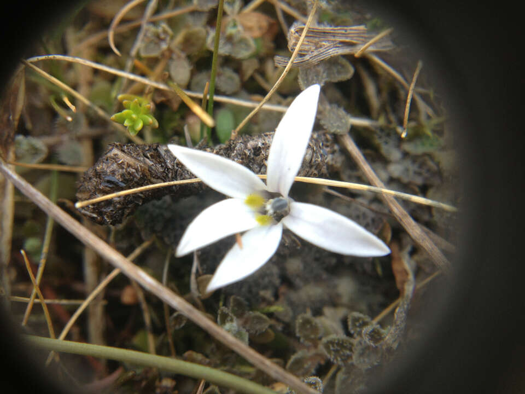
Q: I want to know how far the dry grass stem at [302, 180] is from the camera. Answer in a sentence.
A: The photo places the dry grass stem at [302, 180] at a depth of 31 mm.
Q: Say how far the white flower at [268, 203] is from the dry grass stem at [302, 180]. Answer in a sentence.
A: The segment joining the white flower at [268, 203] and the dry grass stem at [302, 180] has a length of 3 mm.
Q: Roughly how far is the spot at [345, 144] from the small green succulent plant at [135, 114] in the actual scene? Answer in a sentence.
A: The estimated distance from the small green succulent plant at [135, 114] to the spot at [345, 144] is 15 mm.
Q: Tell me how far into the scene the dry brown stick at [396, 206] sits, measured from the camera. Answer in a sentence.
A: The distance between the lens and the dry brown stick at [396, 206] is 33 mm.
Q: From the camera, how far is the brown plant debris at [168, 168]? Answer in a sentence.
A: Looking through the camera, the brown plant debris at [168, 168] is about 30 mm away.
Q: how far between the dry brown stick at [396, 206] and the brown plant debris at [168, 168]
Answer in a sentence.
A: Taking depth into account, the dry brown stick at [396, 206] and the brown plant debris at [168, 168] are 16 mm apart.
